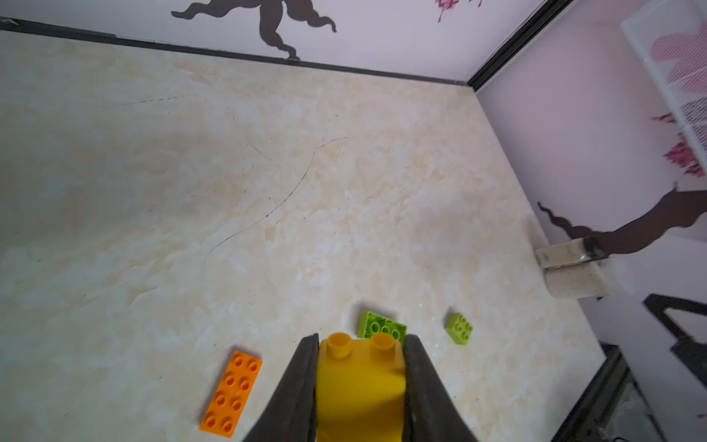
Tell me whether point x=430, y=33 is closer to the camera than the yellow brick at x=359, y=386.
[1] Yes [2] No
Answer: [2]
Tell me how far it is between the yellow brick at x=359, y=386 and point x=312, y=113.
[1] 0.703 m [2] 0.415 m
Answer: [2]
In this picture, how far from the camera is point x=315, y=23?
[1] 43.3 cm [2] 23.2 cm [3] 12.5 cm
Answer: [1]
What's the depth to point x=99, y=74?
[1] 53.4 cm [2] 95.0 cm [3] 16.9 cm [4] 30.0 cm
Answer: [4]
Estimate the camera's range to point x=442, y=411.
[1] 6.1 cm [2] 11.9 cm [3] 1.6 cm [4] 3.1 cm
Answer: [1]
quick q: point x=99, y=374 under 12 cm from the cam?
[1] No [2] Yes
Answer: [1]
